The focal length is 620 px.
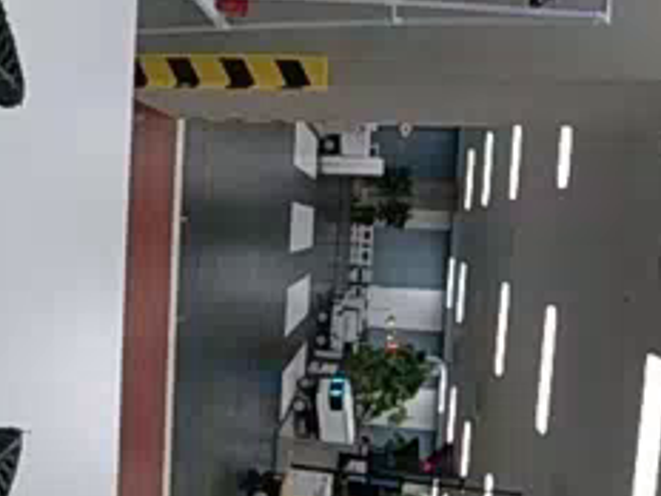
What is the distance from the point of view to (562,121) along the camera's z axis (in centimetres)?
256.5

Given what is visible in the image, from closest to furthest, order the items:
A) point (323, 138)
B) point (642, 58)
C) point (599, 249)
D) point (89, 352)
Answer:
point (89, 352), point (642, 58), point (599, 249), point (323, 138)

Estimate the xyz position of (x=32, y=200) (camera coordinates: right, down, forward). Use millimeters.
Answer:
(-188, -30, 373)

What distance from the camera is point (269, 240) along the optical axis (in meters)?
5.60

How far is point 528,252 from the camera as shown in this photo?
7.59 meters

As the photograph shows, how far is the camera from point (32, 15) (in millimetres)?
359

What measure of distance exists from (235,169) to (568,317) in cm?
345.9

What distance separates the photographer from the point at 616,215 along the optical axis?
189.54 inches

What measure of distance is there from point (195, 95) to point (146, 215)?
0.65m

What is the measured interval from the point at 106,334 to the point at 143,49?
1811 mm

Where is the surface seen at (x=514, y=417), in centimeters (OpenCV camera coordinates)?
(217.9, 203.7, 755.8)

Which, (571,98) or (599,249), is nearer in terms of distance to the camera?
(571,98)

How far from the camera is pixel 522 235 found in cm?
787.2

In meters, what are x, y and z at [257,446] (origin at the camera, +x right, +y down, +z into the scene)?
(-0.665, 1.798, 5.510)

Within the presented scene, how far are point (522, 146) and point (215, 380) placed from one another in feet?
18.68

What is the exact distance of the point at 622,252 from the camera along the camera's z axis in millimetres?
4674

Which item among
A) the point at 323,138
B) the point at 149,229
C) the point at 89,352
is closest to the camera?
the point at 89,352

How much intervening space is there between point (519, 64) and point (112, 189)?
1737mm

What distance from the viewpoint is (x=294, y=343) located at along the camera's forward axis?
7370 mm

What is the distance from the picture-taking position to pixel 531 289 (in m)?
7.25

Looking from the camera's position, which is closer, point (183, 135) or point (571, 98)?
point (571, 98)

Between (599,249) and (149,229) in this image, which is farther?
(599,249)

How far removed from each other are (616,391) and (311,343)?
5.12 m
